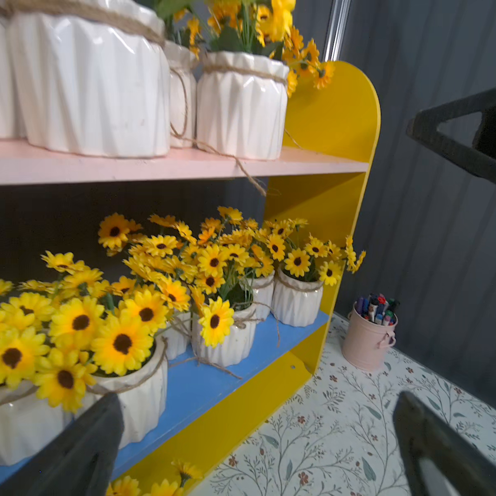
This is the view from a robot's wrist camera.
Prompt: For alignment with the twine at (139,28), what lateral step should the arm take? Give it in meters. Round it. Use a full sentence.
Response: With respect to the gripper tips, the lateral displacement of the twine at (139,28) is 0.07 m to the left.

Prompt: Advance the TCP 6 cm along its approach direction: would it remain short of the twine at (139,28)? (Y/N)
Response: Y

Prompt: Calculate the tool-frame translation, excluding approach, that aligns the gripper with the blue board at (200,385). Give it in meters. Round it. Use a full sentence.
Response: In the gripper's frame, pointing the fingers straight at the blue board at (200,385) calls for a shift of 0.07 m to the left and 0.22 m down.

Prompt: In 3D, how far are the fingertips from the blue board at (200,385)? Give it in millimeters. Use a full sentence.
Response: The gap between the jaw tips and the blue board at (200,385) is about 290 mm.

